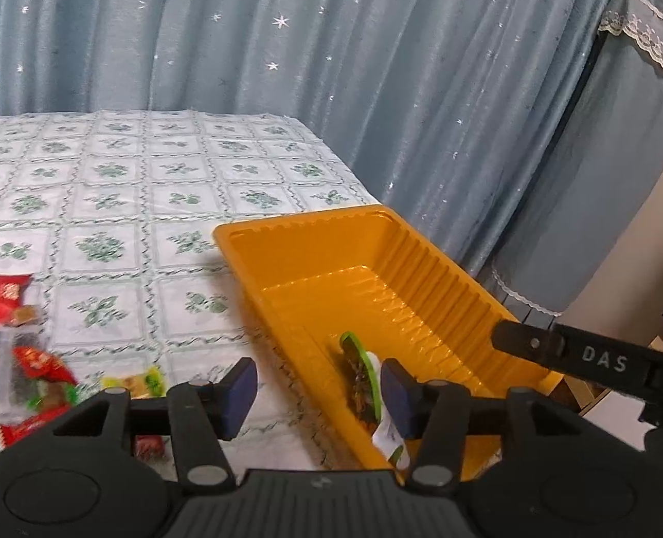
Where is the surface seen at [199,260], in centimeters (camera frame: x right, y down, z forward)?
(-13.4, -0.9, 37.6)

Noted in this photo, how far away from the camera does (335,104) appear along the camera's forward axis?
3.068 ft

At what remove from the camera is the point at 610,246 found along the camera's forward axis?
1096 mm

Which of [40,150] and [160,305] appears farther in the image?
[40,150]

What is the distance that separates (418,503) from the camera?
0.05 metres

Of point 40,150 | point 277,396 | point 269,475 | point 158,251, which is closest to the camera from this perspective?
point 269,475

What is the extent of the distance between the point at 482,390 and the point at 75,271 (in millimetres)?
411

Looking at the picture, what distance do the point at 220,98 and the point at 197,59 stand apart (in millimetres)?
111

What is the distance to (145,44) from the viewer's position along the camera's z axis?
0.59 m

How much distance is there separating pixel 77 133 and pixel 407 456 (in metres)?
0.67

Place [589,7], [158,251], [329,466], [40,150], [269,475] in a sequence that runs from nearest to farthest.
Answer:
1. [269,475]
2. [329,466]
3. [158,251]
4. [40,150]
5. [589,7]

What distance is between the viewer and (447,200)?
1.33 metres

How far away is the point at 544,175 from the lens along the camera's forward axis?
3.758ft

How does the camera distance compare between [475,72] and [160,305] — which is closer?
[160,305]

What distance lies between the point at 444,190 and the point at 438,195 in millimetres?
28

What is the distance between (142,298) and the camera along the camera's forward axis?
0.32 meters

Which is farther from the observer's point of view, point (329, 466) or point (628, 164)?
point (628, 164)

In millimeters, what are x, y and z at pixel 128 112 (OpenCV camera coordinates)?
(-400, -312, 639)

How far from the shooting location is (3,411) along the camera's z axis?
17.3cm

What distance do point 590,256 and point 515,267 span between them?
285mm

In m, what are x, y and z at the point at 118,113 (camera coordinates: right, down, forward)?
(-0.416, -0.309, 0.629)

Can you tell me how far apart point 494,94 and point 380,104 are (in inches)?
17.19

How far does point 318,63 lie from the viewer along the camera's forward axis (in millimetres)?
811
